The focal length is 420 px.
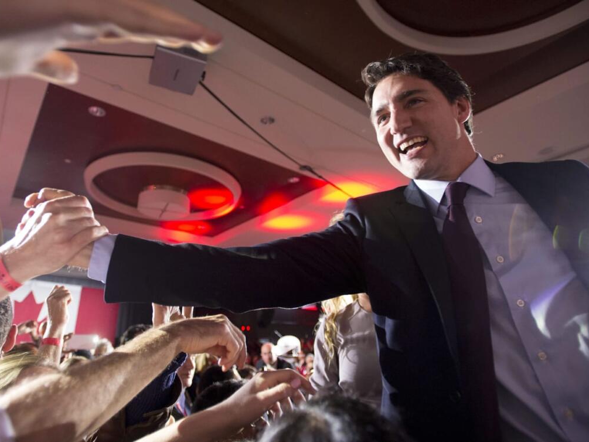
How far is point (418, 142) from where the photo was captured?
1.21 meters

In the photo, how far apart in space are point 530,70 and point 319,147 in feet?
6.89

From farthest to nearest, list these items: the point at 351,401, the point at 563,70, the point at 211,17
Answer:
the point at 563,70 → the point at 211,17 → the point at 351,401

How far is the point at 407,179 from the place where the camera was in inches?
216

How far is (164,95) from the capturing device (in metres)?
3.82

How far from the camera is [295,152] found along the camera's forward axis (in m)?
4.78

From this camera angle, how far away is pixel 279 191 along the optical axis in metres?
6.09

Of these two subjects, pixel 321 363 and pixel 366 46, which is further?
pixel 366 46

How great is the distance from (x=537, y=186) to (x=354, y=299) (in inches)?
47.1

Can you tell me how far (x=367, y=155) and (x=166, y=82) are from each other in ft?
7.57

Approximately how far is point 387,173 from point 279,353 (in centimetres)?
268

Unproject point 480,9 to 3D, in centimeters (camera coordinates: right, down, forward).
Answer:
(134, -153, 302)

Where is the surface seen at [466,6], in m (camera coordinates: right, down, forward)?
(1.23, -1.53, 2.98)

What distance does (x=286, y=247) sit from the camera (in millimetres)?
1055

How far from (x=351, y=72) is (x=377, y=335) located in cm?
294

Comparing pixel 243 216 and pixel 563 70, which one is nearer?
pixel 563 70

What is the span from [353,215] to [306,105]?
9.31 ft

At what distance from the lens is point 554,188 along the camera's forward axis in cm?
109

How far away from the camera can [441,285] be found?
95 centimetres

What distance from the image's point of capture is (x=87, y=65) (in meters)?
3.40

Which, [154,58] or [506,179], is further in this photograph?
[154,58]

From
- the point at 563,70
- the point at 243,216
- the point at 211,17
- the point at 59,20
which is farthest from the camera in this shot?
the point at 243,216

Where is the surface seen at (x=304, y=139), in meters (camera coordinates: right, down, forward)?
(0.11, -0.86, 4.51)
